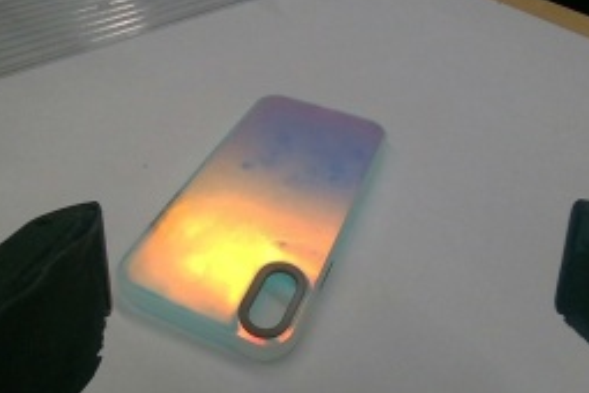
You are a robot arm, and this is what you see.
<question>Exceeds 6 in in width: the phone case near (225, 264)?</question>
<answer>no</answer>
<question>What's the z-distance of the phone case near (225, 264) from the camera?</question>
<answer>The phone case near (225, 264) sits about 20.0 cm away.</answer>
